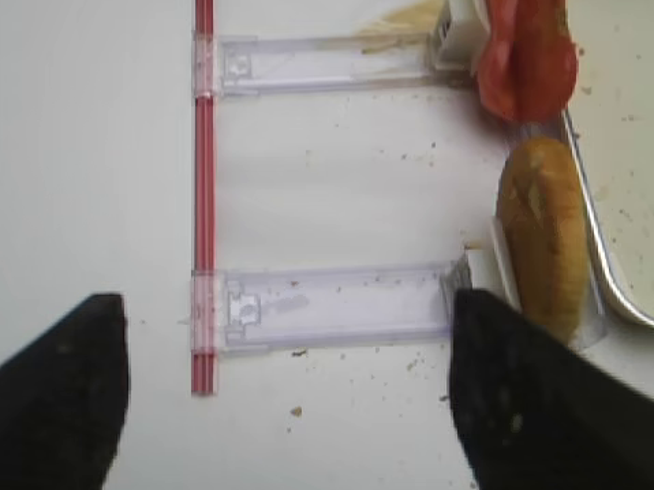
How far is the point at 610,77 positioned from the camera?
374 millimetres

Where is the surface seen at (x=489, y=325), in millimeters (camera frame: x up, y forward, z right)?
(-12, 104, 24)

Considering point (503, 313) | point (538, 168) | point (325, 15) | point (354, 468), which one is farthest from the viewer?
point (325, 15)

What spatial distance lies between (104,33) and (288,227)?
0.160 metres

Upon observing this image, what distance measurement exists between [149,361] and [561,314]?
18.0 centimetres

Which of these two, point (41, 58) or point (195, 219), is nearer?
point (195, 219)

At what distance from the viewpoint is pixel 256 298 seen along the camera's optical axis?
0.325 metres

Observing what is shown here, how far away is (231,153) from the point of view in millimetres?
350

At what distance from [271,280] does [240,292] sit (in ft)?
0.052

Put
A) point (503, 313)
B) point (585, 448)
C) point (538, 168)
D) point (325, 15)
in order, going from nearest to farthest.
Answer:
point (585, 448) < point (503, 313) < point (538, 168) < point (325, 15)

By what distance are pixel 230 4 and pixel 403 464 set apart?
26.4 cm

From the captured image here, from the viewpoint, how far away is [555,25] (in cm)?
31.4

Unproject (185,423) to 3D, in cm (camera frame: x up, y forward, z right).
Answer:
(-8.0, 30.5, -6.4)

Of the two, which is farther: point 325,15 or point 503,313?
point 325,15

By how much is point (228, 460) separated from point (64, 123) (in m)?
0.194

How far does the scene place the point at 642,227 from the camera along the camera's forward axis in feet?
1.133

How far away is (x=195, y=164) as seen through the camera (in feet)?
1.139

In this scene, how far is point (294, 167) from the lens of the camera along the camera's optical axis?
349 millimetres

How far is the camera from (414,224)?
1.121ft

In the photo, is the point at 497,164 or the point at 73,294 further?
the point at 497,164

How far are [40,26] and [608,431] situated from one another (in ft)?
1.258

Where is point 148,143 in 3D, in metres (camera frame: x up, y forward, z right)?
(0.054, 0.350, -0.096)

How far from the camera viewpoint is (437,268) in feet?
1.098
